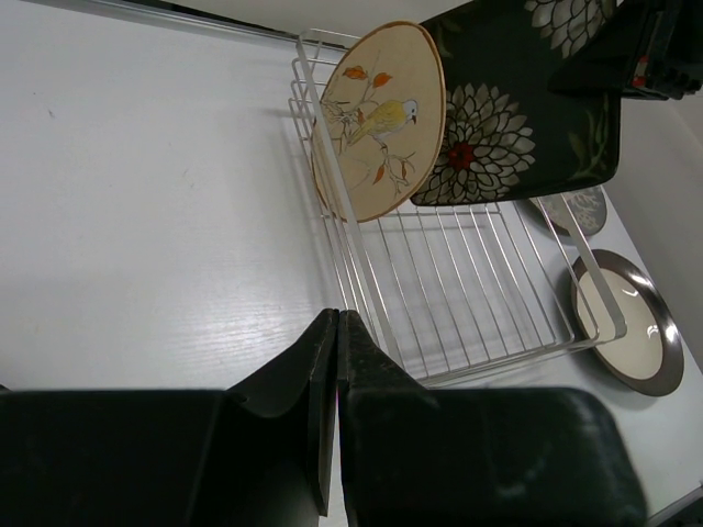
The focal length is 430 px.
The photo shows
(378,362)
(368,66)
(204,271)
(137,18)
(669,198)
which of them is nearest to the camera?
(378,362)

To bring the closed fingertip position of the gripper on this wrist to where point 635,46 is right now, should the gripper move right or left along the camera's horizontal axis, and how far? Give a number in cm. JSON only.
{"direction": "right", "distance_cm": 20.9}

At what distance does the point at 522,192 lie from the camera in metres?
0.392

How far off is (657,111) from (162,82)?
820mm

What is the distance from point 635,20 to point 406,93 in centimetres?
18.5

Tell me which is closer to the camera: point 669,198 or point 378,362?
point 378,362

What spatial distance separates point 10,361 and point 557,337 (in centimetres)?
59.6

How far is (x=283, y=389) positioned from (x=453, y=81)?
415mm

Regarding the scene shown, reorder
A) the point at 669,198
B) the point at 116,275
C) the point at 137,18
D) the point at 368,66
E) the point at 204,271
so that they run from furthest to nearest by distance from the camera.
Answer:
the point at 669,198 > the point at 137,18 > the point at 368,66 > the point at 204,271 > the point at 116,275

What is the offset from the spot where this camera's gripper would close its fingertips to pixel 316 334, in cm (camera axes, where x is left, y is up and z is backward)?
(0.4, -0.1, 3.4)

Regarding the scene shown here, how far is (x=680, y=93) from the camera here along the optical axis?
12.14 inches

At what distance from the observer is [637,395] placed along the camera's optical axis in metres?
0.601

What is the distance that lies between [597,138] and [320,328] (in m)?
0.319

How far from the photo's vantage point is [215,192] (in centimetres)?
45.2

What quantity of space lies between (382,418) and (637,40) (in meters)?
0.385

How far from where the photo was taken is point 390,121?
0.432m

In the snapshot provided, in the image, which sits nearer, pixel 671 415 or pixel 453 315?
pixel 453 315

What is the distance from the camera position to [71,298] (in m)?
0.352

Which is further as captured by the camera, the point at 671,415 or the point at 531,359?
the point at 671,415

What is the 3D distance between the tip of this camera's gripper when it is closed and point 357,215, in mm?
294

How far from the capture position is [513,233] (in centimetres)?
63.3

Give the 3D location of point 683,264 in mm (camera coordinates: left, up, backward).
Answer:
(-579, 10, -748)

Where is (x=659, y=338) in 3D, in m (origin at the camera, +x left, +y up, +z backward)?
(-0.465, -0.105, -0.649)

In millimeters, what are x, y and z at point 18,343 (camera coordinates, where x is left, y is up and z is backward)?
(257, -56, -324)

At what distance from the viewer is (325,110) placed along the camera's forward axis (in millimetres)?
494

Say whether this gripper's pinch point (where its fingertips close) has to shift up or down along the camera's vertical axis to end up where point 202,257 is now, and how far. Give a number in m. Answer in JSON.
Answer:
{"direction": "up", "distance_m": 0.028}

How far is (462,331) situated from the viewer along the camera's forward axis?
517 mm
